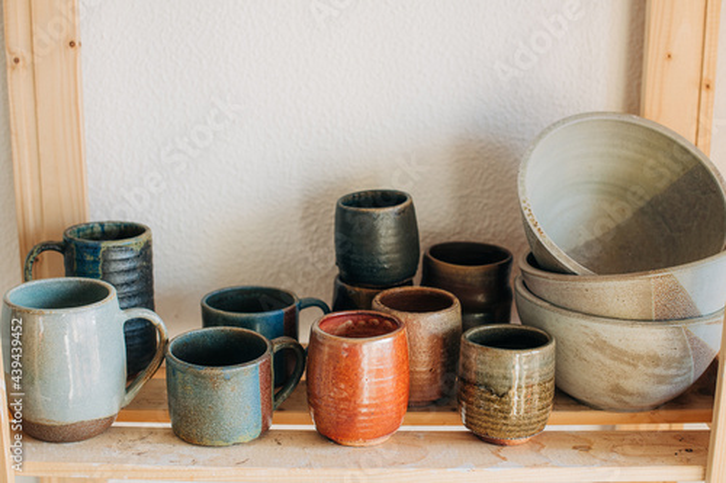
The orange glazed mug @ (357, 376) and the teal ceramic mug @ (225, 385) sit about 3.9 inches from each other.
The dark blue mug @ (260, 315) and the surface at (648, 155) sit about 14.6 inches from each other.
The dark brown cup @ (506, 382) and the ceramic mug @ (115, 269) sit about 13.4 inches from each other.
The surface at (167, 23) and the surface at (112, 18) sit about 2.0 inches from each other.
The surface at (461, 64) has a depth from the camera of 41.8 inches.
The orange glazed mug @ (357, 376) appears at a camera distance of 34.3 inches.
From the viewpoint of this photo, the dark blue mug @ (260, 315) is 37.7 inches away.
